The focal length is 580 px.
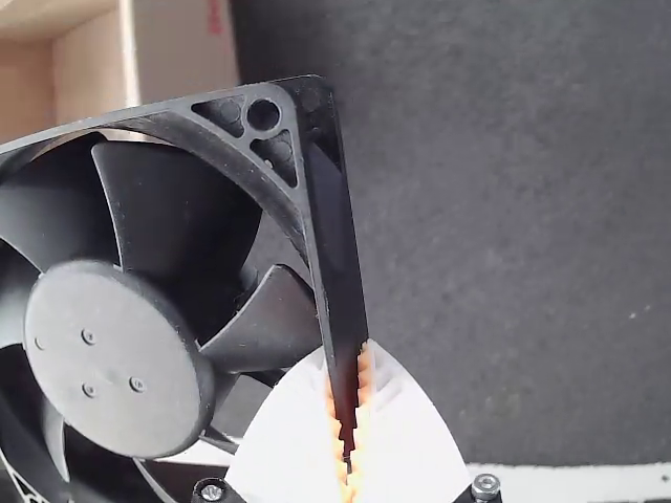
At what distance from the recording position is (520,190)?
25.8cm

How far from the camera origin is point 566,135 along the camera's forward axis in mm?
244

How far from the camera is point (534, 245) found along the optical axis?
0.260 metres

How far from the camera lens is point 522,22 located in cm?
23.9

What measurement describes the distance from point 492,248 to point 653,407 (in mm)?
122

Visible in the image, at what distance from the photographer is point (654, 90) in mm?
221

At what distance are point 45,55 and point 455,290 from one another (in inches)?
13.09

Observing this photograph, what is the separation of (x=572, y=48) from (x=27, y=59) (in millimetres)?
354

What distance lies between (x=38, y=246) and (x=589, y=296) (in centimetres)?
23.3

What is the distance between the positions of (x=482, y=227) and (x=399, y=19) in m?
0.111

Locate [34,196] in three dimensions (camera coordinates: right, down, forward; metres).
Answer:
(-0.082, -0.018, 0.132)

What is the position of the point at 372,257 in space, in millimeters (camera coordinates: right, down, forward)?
(15, -3, 292)

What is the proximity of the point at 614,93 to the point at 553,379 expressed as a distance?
144 millimetres

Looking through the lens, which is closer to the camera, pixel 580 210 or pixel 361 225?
pixel 580 210

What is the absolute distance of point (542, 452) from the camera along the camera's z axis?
0.276 metres

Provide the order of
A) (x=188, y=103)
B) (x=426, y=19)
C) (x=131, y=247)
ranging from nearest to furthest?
(x=188, y=103) < (x=131, y=247) < (x=426, y=19)

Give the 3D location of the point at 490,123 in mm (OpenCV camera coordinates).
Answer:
(69, -66, 256)

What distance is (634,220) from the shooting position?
9.37 inches

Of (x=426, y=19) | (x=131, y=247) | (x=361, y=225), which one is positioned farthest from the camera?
(x=361, y=225)

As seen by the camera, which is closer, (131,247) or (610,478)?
(131,247)

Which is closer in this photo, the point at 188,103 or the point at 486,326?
the point at 188,103

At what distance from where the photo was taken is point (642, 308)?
24.3 cm

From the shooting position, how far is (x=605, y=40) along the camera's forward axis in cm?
22.5
